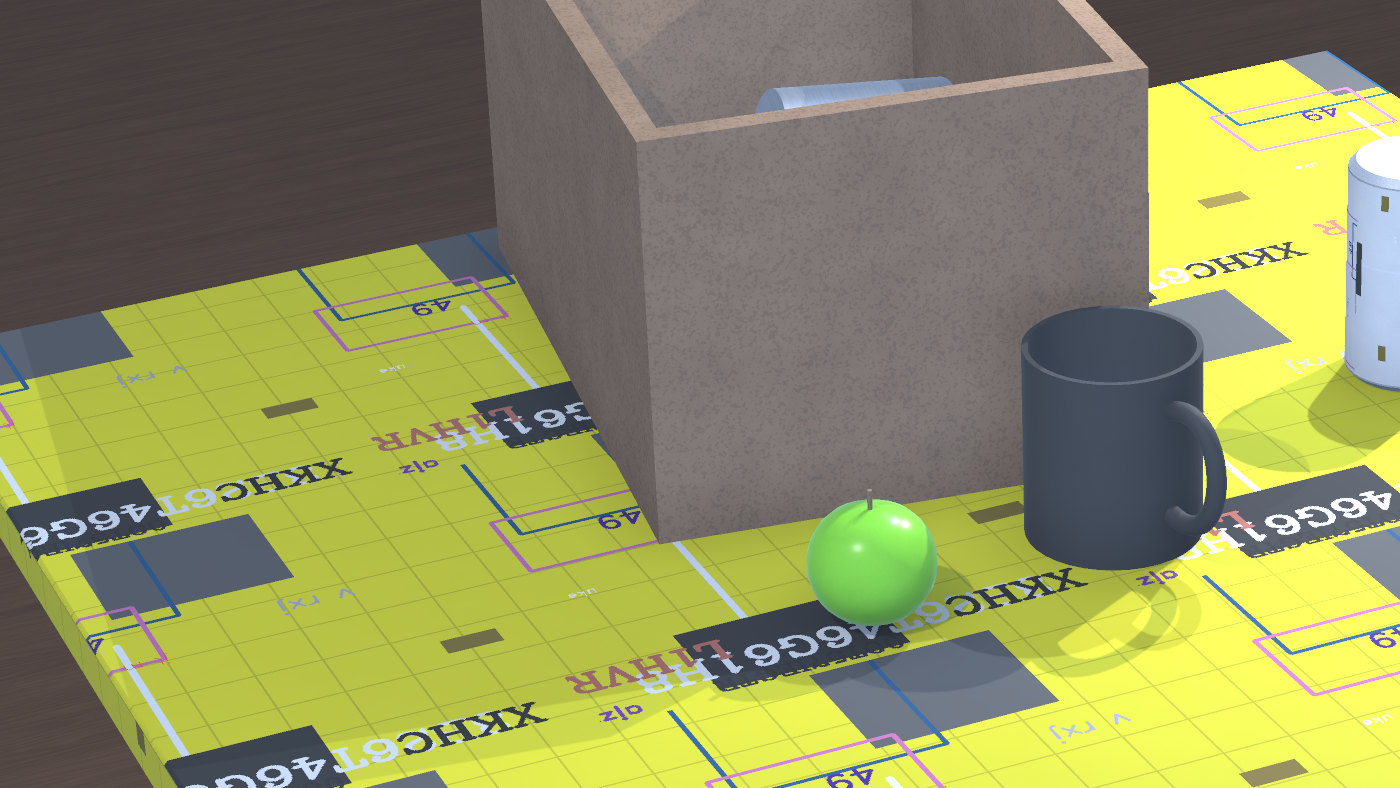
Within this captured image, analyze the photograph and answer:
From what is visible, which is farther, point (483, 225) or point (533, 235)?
point (483, 225)

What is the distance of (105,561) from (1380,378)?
672mm

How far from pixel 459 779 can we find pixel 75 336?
54.6cm

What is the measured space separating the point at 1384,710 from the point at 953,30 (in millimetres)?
572

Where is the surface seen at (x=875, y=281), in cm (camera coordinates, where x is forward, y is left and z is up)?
(226.5, -8.7, 5.6)

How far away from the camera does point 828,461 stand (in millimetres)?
2302

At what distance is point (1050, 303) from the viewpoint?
7.530ft

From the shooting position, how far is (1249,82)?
2.79m

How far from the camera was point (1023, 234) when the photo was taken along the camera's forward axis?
227.4cm

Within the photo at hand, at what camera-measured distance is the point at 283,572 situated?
90.13 inches

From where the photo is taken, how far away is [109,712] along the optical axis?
222.4 cm

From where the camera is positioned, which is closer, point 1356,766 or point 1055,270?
point 1356,766

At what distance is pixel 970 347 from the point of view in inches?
90.33

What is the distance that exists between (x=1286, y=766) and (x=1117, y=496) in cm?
20.4

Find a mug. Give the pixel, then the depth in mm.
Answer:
(1117, 439), 2219 mm

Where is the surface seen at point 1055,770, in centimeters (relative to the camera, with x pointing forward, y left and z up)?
(208.5, -16.2, -17.2)

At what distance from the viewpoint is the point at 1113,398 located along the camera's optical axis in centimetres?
220.9

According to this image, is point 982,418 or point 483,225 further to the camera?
point 483,225
